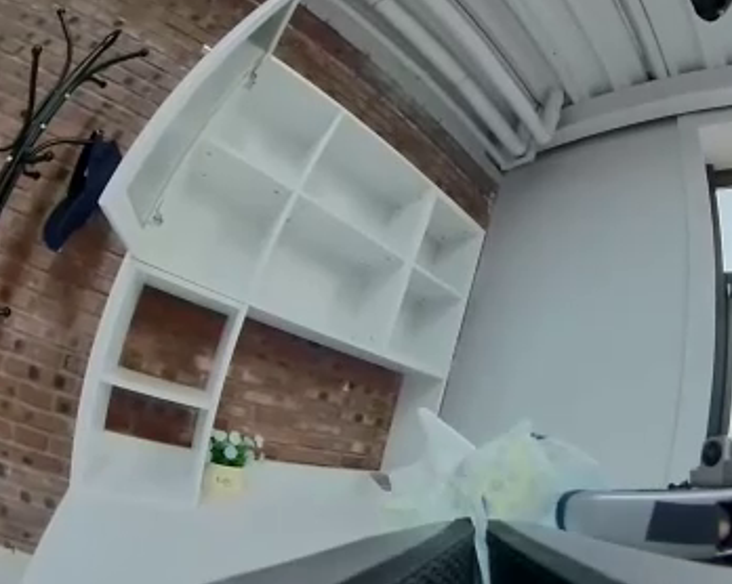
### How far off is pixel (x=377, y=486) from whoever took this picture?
106.0cm

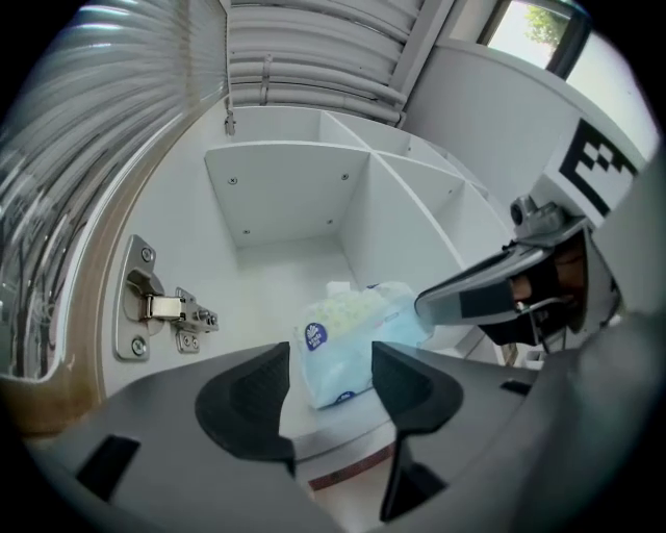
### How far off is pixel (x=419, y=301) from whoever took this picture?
12.1cm

